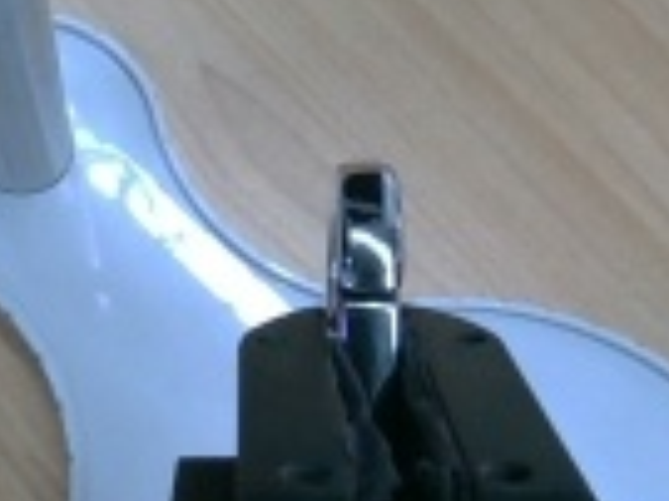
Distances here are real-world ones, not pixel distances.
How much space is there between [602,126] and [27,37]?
0.467 feet

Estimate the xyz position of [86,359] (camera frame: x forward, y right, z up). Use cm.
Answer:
(21.0, -4.9, -2.2)

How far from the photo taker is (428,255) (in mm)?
240

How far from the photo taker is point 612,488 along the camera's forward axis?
22.0cm

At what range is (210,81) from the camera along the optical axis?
0.794 ft

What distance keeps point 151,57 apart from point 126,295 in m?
0.058

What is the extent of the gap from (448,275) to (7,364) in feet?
0.317

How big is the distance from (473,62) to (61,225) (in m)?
0.101

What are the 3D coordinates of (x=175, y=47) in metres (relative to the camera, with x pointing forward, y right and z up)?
(0.243, -0.036, 0.045)

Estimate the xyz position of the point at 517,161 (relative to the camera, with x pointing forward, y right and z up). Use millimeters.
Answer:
(248, 41, 20)

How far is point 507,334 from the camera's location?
0.225 meters

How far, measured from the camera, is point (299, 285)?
0.727ft

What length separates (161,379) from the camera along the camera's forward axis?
0.211 m

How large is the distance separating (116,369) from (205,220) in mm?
36

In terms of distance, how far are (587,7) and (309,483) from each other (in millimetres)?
205

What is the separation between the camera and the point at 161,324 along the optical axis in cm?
21.4

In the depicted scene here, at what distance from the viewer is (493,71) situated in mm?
253

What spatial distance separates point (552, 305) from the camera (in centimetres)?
24.1
